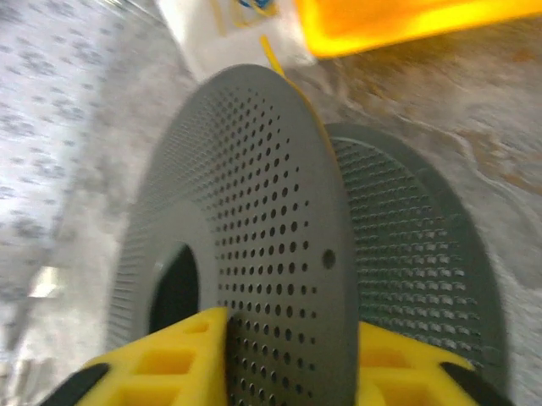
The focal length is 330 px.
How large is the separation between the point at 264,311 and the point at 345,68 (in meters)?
0.173

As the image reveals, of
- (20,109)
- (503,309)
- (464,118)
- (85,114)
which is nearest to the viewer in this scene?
(503,309)

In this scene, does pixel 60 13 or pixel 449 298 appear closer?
pixel 449 298

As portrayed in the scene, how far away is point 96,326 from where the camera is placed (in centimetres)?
36.8

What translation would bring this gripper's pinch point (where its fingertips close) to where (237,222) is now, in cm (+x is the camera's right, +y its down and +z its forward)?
(-1.1, -3.0, 0.4)

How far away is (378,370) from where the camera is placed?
2.40 inches

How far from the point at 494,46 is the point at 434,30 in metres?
0.031

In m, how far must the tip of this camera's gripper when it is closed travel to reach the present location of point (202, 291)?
0.027

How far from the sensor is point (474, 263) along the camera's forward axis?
120 mm

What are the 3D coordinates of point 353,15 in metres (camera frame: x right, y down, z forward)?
(0.038, -0.089, 0.155)

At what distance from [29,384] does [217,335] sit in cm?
58.4

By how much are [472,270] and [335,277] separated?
3.35 inches

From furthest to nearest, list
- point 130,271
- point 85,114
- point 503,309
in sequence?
point 85,114, point 130,271, point 503,309

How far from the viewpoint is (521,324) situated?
0.117 meters

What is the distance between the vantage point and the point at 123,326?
157 millimetres

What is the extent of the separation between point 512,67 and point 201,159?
0.136m

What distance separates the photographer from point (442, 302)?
0.400 feet

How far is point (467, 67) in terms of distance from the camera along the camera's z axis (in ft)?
0.497

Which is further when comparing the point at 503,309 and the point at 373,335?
the point at 503,309

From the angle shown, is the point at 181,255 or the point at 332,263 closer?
the point at 332,263

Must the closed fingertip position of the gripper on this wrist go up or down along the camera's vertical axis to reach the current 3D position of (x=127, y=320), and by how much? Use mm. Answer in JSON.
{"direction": "down", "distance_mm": 20}

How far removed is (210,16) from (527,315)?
0.894 ft

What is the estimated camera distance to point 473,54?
15.1 centimetres

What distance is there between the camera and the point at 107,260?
0.391m

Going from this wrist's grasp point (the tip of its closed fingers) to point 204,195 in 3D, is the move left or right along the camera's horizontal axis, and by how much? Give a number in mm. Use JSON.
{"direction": "left", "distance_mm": 26}

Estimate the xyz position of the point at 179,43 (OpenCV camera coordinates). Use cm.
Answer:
(-7.1, -12.3, 25.2)

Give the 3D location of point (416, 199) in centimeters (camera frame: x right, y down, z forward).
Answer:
(6.0, -0.2, 13.6)
